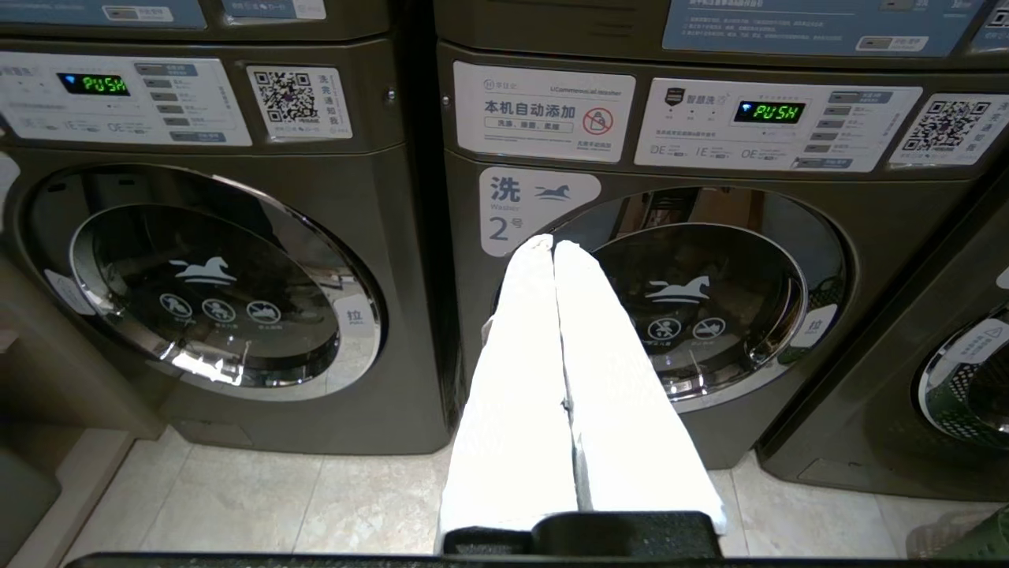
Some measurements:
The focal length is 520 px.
* **width of the QR sticker seen at (299, 91) in scene:** 9.9 centimeters
* **viewer distance to the red prohibition sign seen at (597, 121):** 58.5 centimeters
* **the green display reading PUSH seen at (82, 84) distance from viewpoint:** 58.5 centimeters
